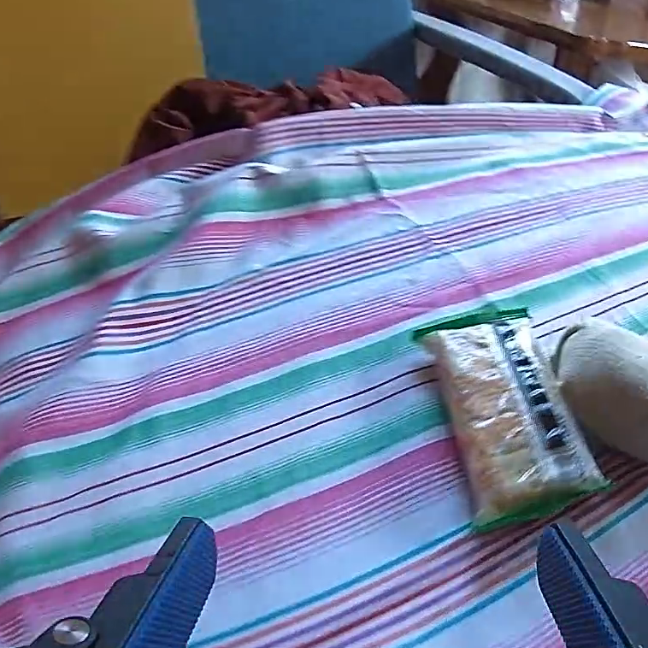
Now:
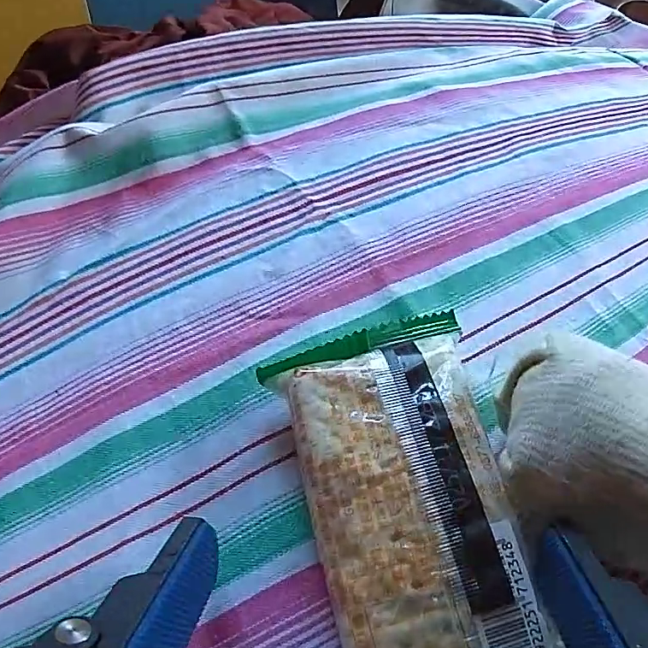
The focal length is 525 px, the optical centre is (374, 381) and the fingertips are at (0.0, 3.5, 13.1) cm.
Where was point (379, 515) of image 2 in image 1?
[491, 401]
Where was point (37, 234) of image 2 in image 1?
[235, 236]
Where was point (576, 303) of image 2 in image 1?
[603, 314]
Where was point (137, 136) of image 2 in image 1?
[306, 180]
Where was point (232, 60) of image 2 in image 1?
[363, 130]
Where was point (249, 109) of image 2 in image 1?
[382, 171]
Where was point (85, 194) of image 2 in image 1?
[270, 214]
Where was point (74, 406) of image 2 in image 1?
[279, 345]
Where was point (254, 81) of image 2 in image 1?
[383, 150]
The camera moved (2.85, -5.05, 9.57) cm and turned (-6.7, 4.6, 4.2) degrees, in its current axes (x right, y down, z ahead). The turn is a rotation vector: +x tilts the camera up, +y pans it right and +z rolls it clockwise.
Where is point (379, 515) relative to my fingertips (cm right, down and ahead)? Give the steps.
In image 1: (491, 401)
Lens distortion: small
Corrected for the turn = (491, 401) rotated by (6.7, -4.6, -4.2) degrees = (447, 333)
Disparity in y = 333 - 515 = -182 px
Pixels from centre = 333 - 381 = -48 px
Depth = (focal length · move down - pixels from centre · move ahead) / disparity = (525 · (-5.05) - (-48) · 9.57) / (-182) = (-2651.25 - (-459.36)) / (-182) = -2191.89 / (-182) = 12.0 cm
Right of the camera = (x - centre x) · depth / focal length = (379 - 374) · 12.0 / 525 = 0.1 cm
Down from the camera = (y - centre y) · depth / focal length = (515 - 381) · 12.0 / 525 = 3.1 cm
Offset = (right, down, depth) - fingertips = (0.1, 3.1, 12.0) - (0.0, 3.5, 13.1) = (0.1, -0.4, -1.1) cm
Between the fingers? yes
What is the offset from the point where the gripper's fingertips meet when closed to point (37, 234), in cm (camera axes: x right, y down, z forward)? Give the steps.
In image 1: (235, 236)
Lens distortion: too large to triangulate
Depth ≈ 18.0 cm
Right of the camera ≈ -14.1 cm
Down from the camera ≈ -6.1 cm
Offset = (right, down, depth) - fingertips = (-14.1, -6.1, 18.0) - (0.0, 3.5, 13.1) = (-14.1, -9.6, 4.9) cm
Between the fingers? no
